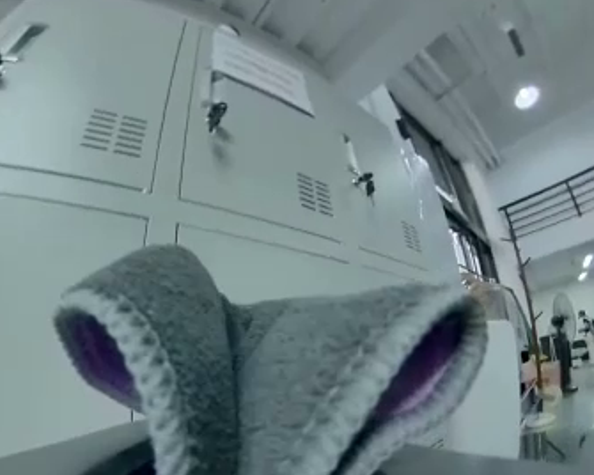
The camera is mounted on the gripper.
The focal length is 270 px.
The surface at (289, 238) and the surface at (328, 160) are 213 mm apart.
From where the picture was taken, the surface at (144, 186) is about 247 mm away.
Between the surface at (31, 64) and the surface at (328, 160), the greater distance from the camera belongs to the surface at (328, 160).
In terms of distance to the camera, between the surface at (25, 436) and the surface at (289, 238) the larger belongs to the surface at (289, 238).
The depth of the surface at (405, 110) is 4537 mm.
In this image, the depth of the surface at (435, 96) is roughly 4247 mm.
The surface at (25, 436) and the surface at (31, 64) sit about 418 mm from each other.
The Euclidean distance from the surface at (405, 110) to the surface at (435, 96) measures 551 mm.
